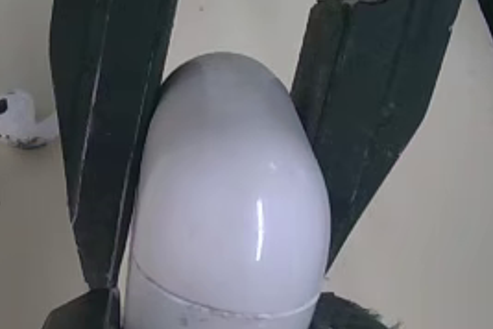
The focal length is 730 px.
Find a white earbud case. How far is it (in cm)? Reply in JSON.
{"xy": [222, 285], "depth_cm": 6.9}
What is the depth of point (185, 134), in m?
0.076
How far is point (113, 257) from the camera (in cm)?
9.6
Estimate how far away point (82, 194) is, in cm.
9.3
